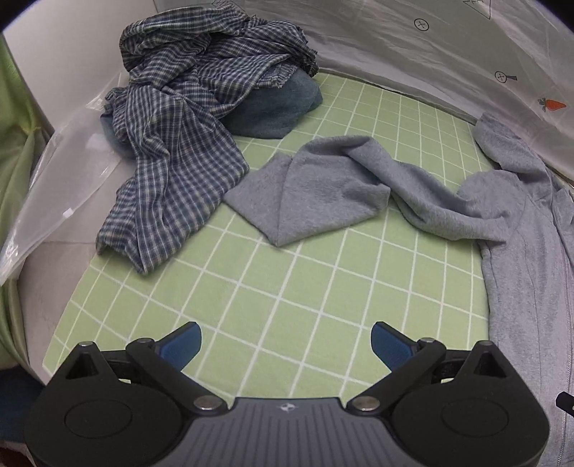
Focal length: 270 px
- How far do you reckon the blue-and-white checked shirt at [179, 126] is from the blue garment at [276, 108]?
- 13.4 cm
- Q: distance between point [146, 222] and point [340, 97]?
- 38.0 cm
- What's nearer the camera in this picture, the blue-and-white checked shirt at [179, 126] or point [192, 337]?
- Point [192, 337]
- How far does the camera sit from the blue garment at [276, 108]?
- 32.2 cm
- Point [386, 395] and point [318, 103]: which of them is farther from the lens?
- Point [318, 103]
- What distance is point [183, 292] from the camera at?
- 23.3 cm
